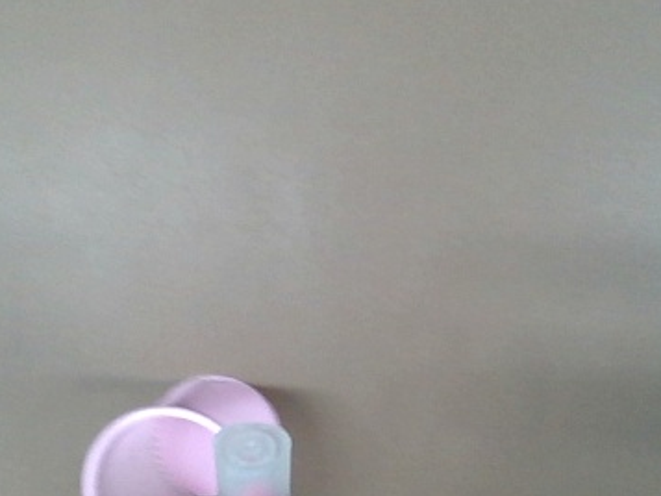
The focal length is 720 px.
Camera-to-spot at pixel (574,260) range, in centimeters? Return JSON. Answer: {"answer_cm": 41.7}
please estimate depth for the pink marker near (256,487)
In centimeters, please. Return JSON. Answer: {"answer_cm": 13.7}
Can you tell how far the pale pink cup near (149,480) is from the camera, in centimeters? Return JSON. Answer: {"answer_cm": 41.4}
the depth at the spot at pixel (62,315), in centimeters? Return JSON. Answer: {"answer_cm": 44.9}
